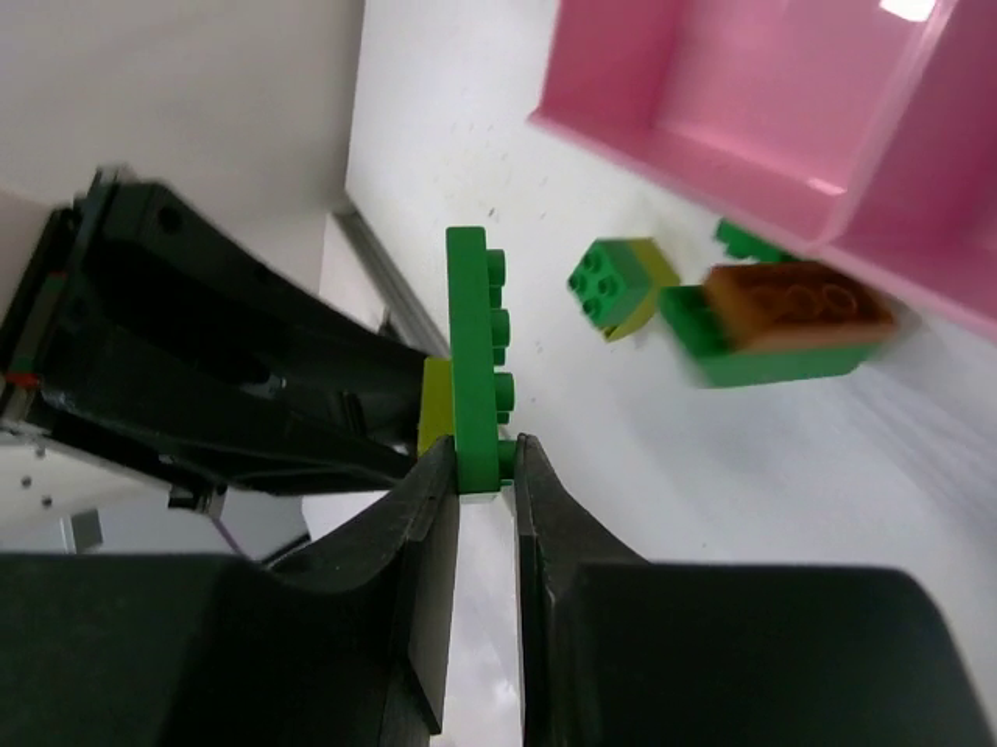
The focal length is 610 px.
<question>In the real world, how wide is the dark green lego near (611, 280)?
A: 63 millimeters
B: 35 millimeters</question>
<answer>B: 35 millimeters</answer>
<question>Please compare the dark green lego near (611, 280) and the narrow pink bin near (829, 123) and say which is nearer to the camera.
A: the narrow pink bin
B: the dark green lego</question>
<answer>A: the narrow pink bin</answer>
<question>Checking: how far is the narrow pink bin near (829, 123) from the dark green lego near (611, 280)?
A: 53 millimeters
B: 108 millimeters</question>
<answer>B: 108 millimeters</answer>
